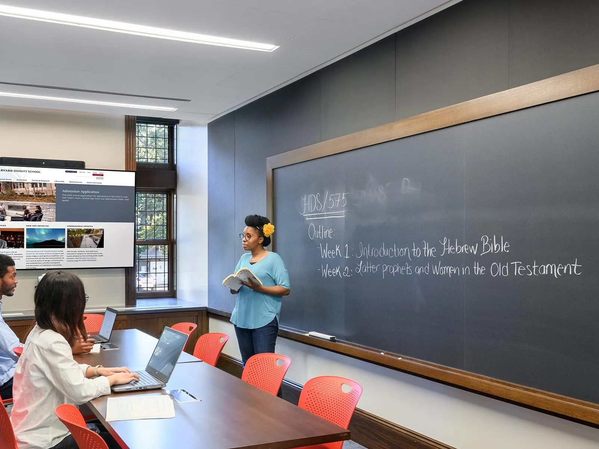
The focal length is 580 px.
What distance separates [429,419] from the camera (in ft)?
12.2

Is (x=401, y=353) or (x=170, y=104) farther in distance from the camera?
(x=170, y=104)

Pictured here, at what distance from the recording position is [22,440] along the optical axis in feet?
7.64

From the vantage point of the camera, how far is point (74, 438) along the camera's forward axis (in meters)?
2.05

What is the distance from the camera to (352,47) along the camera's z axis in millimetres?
4216

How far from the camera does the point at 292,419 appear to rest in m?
2.34

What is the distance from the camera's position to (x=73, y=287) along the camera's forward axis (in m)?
2.53

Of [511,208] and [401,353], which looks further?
[401,353]

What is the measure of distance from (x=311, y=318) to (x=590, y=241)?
100 inches

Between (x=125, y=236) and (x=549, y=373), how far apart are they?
5141 millimetres

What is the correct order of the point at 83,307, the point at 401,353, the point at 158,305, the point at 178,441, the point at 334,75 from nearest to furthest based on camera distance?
the point at 178,441 → the point at 83,307 → the point at 401,353 → the point at 334,75 → the point at 158,305

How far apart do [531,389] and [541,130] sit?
1.30 metres

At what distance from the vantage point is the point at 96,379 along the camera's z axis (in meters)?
2.54

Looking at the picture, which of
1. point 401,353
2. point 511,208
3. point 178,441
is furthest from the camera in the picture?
point 401,353

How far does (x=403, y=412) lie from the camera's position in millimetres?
3926

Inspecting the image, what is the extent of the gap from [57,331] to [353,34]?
2670 millimetres

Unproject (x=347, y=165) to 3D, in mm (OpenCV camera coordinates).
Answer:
(359, -448, 4422)

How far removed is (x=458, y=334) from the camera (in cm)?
344

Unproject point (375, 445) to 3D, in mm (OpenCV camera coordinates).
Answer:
(530, 1562, 4143)

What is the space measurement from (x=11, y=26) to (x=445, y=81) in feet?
8.98

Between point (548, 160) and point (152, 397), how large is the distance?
2204mm

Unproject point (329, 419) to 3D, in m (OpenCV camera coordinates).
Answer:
(0.14, 0.90, 2.69)

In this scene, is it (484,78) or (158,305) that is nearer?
(484,78)
